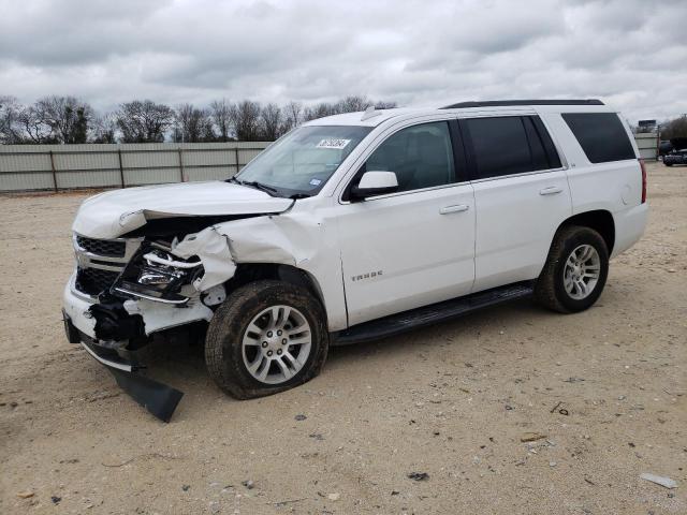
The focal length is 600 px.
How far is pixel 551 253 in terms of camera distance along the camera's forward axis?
214 inches

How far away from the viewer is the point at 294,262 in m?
4.05

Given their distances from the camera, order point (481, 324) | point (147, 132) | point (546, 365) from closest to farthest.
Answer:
point (546, 365)
point (481, 324)
point (147, 132)

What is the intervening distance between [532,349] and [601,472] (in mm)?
1839

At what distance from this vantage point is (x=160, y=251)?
3.91 meters

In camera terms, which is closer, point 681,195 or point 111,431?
point 111,431

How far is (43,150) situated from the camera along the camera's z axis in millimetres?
26828

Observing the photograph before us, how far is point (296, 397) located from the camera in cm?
410

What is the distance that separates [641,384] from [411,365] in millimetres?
1622

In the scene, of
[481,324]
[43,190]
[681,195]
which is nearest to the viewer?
[481,324]

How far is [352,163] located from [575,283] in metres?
2.70

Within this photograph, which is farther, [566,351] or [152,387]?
[566,351]

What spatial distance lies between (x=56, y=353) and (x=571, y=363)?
420 centimetres

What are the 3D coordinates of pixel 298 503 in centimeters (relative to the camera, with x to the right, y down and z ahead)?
(-22, 122, 297)

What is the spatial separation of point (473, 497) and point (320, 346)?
164cm

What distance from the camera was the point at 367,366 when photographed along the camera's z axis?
463 centimetres

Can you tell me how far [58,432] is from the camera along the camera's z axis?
3734 mm

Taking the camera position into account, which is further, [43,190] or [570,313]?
[43,190]

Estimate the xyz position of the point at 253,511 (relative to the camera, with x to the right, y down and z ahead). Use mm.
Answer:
(-437, 1237, 2916)

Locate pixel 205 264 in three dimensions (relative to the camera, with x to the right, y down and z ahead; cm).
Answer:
(-87, 4, 376)

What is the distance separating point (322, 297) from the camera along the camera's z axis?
424 centimetres

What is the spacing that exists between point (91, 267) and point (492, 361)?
3062mm

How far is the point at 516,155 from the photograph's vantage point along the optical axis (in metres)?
5.16
